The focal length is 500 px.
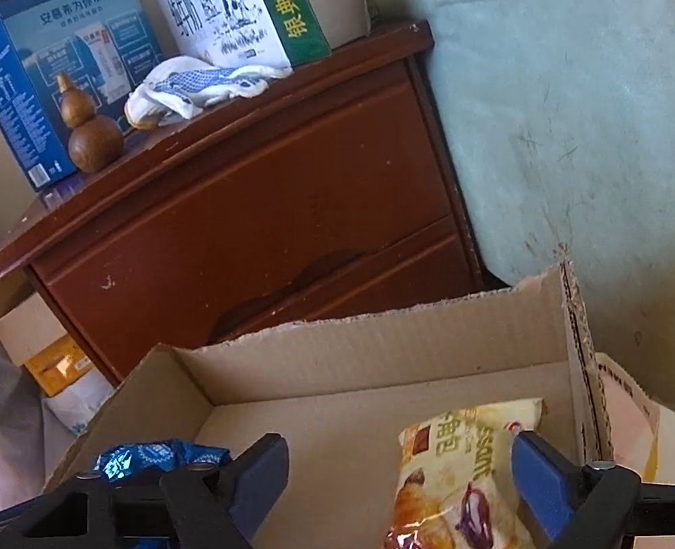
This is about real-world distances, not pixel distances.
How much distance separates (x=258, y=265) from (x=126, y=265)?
13.6 centimetres

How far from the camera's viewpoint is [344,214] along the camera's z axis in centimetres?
52.8

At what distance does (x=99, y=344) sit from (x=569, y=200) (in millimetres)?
475

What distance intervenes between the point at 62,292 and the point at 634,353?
0.538 m

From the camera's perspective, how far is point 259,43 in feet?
1.543

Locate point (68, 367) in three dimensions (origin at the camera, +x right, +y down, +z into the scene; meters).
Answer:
(-0.375, 0.118, 0.620)

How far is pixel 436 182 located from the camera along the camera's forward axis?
1.799ft

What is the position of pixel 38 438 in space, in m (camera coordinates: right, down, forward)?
(-0.437, 0.220, 0.607)

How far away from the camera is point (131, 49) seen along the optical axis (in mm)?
623

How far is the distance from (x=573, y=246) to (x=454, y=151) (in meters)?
0.184

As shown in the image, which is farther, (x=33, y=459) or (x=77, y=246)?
(x=33, y=459)

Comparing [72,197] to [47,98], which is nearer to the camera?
[72,197]

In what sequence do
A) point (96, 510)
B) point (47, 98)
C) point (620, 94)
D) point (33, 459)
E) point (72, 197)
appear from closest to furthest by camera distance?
1. point (96, 510)
2. point (620, 94)
3. point (72, 197)
4. point (47, 98)
5. point (33, 459)

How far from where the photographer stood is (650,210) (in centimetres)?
29.0

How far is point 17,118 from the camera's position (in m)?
0.539

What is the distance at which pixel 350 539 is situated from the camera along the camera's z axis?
0.230 meters

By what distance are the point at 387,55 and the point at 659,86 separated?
274 millimetres

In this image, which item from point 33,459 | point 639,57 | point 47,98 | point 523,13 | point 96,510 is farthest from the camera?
point 33,459

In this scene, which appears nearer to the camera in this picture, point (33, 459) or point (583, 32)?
point (583, 32)

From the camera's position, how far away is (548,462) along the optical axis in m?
0.098

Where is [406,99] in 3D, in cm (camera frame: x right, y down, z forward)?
(6.6, -18.1, 49.6)

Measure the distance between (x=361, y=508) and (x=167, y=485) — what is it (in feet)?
0.604

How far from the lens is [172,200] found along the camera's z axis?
1.510ft
